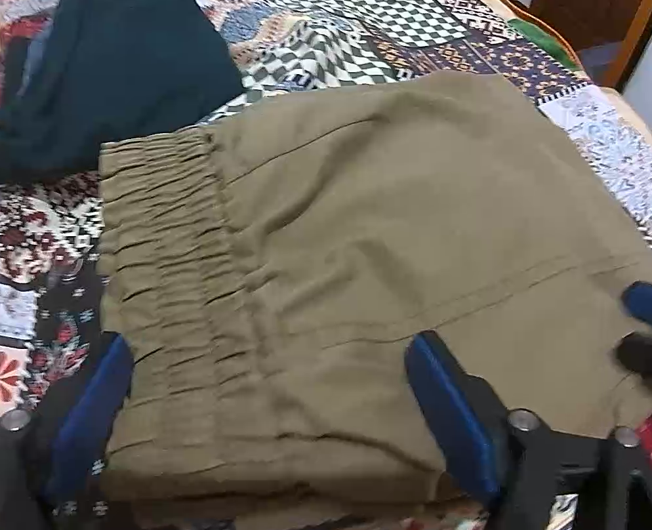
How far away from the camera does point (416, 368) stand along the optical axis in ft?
0.345

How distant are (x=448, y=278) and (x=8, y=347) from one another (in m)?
0.276

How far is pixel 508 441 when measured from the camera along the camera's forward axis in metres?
0.071

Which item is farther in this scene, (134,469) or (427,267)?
(427,267)

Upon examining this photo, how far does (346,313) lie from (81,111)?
30.6cm

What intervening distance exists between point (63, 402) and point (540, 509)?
0.095m

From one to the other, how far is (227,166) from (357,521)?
137mm

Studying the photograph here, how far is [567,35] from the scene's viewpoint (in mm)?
1714

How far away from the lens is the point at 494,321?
0.423ft

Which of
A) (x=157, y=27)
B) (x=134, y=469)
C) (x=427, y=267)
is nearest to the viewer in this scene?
(x=134, y=469)

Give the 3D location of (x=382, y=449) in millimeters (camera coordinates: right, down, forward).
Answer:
(17, 53, 107)

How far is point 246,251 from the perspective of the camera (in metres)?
0.137

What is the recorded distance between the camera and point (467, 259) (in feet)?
0.466

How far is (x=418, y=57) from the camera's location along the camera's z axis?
43.6 centimetres

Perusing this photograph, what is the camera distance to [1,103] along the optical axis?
30.1 cm

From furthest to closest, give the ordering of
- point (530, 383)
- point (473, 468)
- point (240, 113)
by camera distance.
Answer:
point (240, 113) > point (530, 383) > point (473, 468)

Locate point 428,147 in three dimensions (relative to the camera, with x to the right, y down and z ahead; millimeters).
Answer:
(48, -53, 176)

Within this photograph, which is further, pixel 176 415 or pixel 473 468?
pixel 176 415

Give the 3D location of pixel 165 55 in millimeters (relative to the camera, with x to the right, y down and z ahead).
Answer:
(-158, -212, 345)

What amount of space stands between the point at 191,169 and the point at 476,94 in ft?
0.924

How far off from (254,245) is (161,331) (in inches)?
1.73

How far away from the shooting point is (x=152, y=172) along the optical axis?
15.0 centimetres

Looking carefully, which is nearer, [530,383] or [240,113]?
[530,383]
